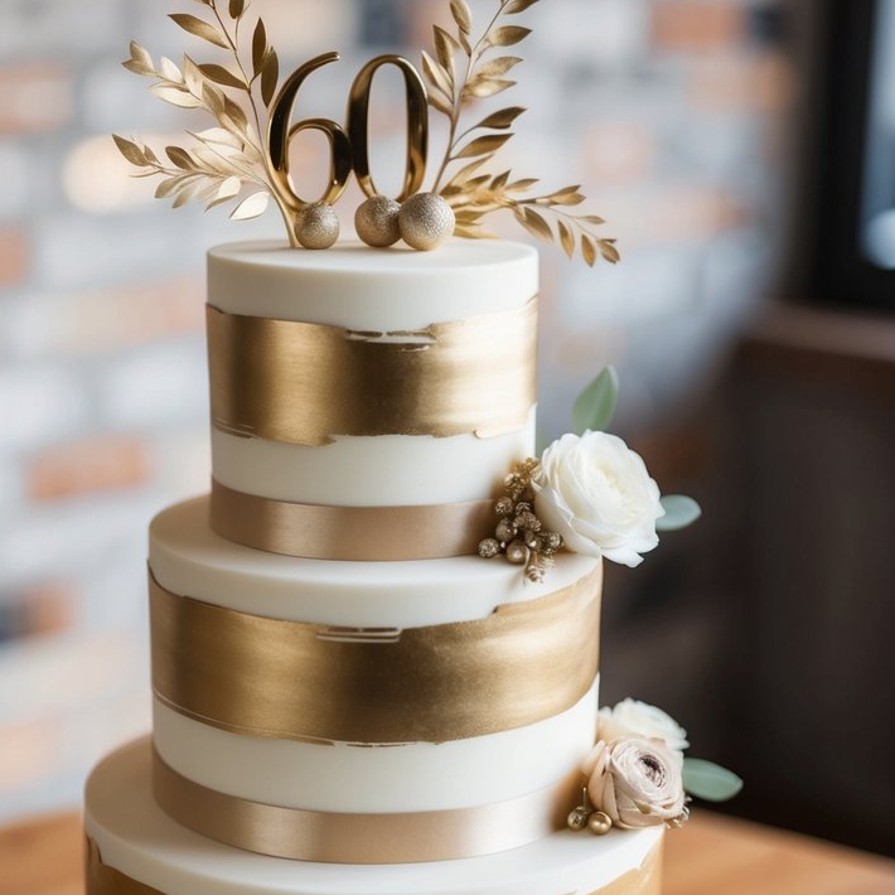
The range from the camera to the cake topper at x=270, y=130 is 117.1 cm.
